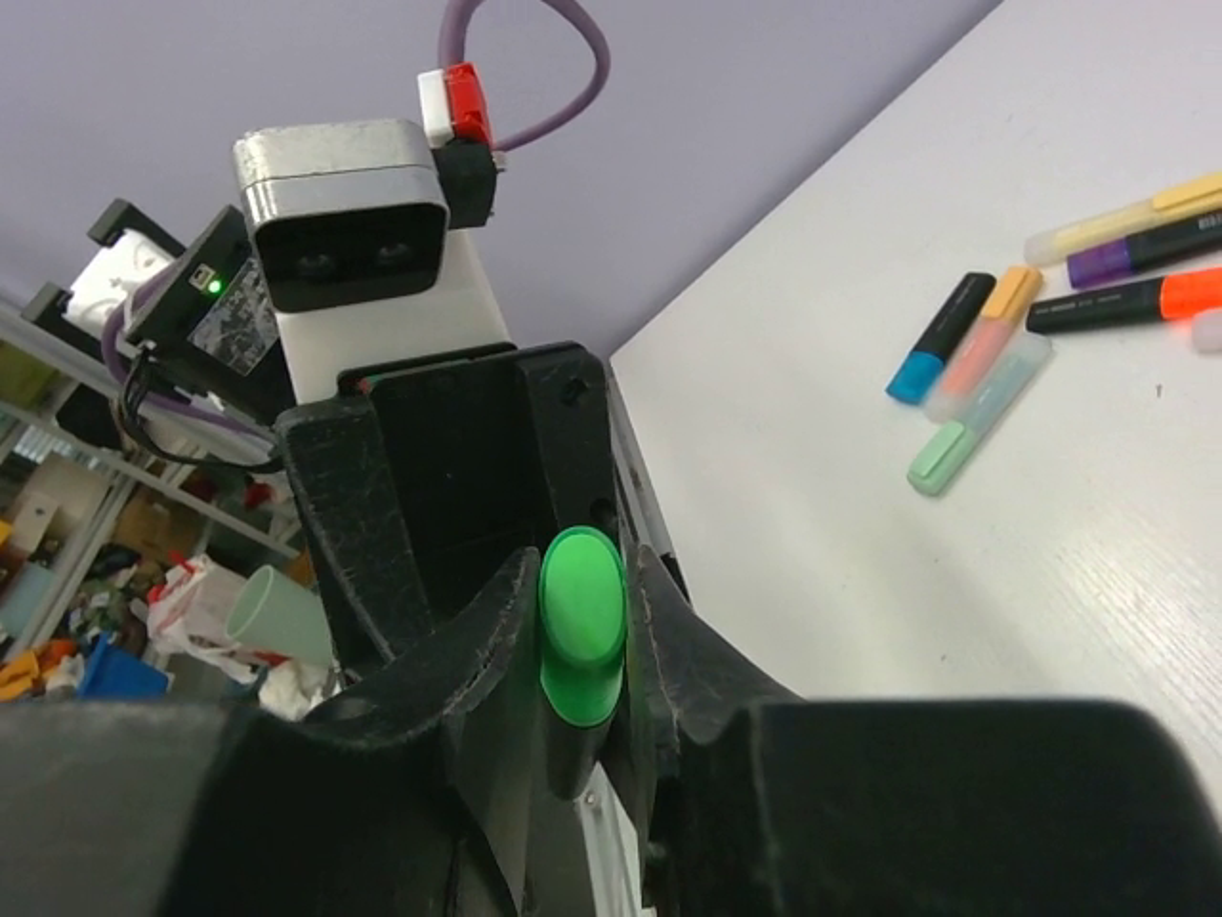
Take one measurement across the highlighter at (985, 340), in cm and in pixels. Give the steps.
Actual size ≈ 11.5 cm
Edge pixels: (937, 421), (1030, 267)
Size in the image = √((1030 - 937)² + (421 - 267)²) = 180 px
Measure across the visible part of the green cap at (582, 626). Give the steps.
Actual size ≈ 3.5 cm
Edge pixels: (582, 528), (582, 726)
Size in the image = 726 - 528 = 198 px
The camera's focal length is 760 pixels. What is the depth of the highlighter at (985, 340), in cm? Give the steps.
Distance = focal length × actual size / size in the image = 760 × 11.5 / 180 = 48.6 cm
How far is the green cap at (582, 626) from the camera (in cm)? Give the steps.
Distance = focal length × actual size / size in the image = 760 × 3.5 / 198 = 13.4 cm
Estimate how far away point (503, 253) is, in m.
0.757
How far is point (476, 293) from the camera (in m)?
0.207
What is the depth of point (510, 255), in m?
0.760
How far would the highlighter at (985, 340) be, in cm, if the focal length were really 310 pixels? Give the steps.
Distance = focal length × actual size / size in the image = 310 × 11.5 / 180 = 19.8 cm
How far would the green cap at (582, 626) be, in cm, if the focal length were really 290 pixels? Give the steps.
Distance = focal length × actual size / size in the image = 290 × 3.5 / 198 = 5.1 cm
